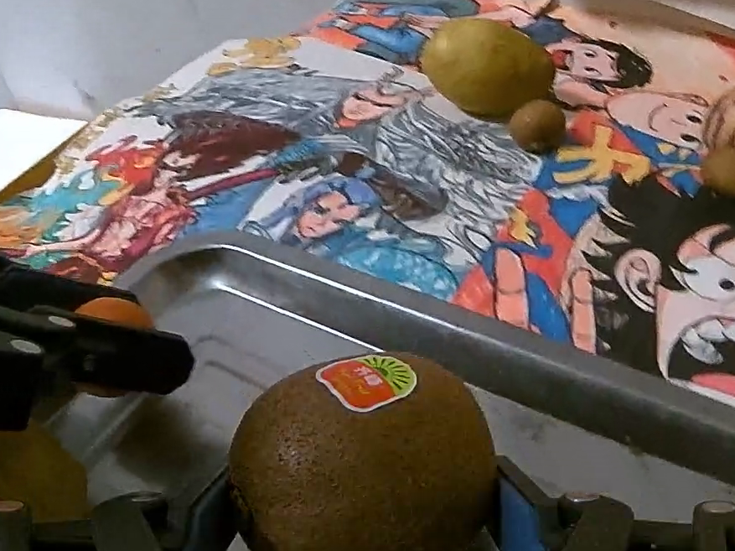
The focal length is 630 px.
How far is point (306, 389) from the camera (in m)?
0.12
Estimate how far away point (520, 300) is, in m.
0.23
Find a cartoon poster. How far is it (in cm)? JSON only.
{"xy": [316, 142], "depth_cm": 31.4}
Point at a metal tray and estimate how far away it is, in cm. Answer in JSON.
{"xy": [261, 309], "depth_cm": 23.8}
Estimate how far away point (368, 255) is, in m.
0.25
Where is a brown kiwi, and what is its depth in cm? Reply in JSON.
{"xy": [354, 506], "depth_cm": 11.0}
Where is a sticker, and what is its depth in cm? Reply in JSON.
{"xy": [372, 382], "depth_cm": 12.4}
